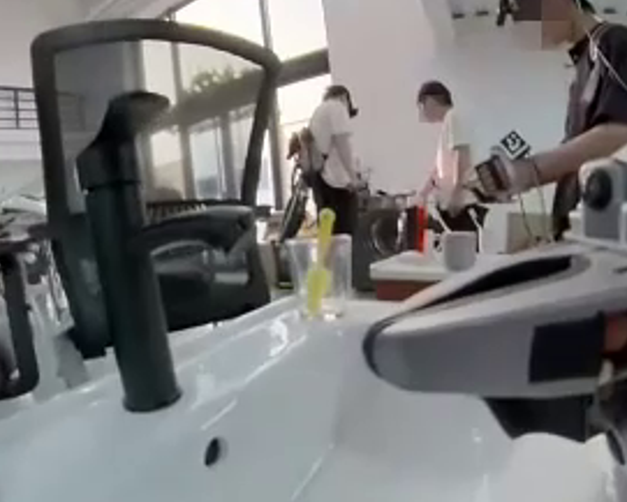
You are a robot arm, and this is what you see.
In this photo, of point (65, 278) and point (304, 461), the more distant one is point (65, 278).
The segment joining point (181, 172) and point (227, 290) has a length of 0.273 metres.
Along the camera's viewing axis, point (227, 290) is 0.771 metres out.
